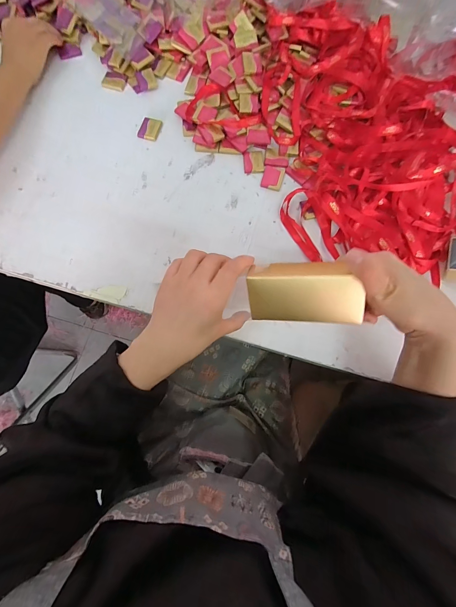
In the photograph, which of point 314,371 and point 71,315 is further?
point 71,315

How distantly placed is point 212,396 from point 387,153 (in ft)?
1.559

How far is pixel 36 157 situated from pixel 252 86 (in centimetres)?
37.8

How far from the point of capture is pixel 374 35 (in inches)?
17.38

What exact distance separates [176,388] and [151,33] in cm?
62.6

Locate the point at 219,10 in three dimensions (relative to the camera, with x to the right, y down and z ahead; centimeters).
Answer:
(-1.4, -51.6, 49.1)

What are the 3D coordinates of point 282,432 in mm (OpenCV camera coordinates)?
(95, 224, 486)

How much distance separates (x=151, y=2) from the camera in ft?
1.652

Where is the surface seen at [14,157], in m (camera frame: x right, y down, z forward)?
(-0.349, -0.239, 0.457)

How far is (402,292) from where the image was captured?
0.240m

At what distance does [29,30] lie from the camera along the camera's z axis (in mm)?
448

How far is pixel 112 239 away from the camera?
42.4 cm

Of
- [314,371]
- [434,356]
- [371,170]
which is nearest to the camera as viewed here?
[434,356]

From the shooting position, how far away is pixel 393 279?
242 millimetres

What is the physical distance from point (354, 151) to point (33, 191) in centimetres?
50.7

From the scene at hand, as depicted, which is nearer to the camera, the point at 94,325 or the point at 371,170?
the point at 371,170

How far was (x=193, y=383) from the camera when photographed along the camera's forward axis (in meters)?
0.480

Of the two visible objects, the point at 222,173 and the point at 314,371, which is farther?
the point at 314,371

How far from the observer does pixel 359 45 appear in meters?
0.473

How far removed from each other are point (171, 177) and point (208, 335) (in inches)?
11.65

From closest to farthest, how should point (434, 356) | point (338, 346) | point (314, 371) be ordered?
point (434, 356) → point (338, 346) → point (314, 371)

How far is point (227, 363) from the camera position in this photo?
48.8 centimetres

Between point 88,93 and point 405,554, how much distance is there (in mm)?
744
